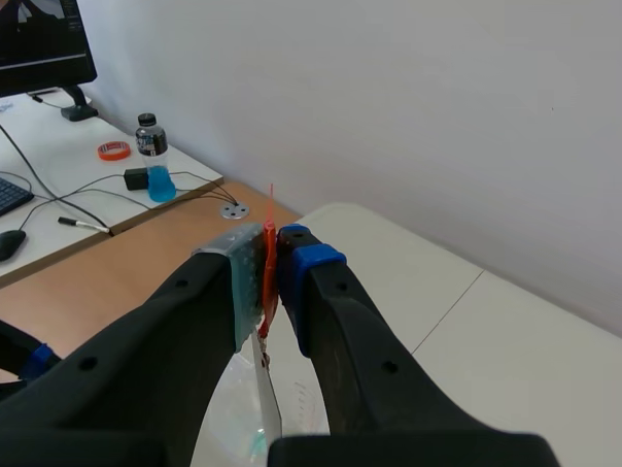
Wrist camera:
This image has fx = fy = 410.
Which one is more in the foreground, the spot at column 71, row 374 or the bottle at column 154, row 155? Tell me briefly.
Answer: Should be the spot at column 71, row 374.
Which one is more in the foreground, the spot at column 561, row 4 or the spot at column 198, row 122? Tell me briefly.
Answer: Should be the spot at column 561, row 4.
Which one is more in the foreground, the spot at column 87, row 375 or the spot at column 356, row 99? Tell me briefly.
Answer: Should be the spot at column 87, row 375.
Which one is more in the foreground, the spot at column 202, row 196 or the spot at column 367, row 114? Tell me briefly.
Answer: Should be the spot at column 367, row 114.
